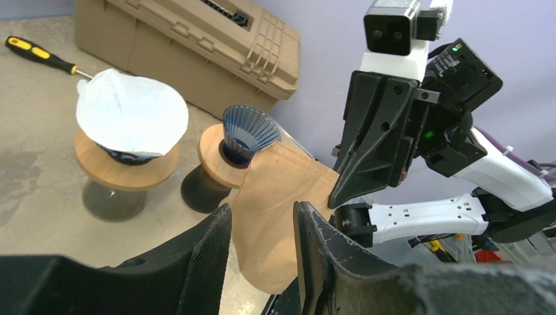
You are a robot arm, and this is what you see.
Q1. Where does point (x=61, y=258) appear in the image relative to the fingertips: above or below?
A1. below

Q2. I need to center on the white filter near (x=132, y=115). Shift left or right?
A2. left

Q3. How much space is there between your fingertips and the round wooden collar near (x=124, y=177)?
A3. 25.7 cm

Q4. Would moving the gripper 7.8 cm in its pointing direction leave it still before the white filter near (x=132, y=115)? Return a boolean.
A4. true

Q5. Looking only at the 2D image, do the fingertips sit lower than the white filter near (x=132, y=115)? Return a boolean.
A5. true

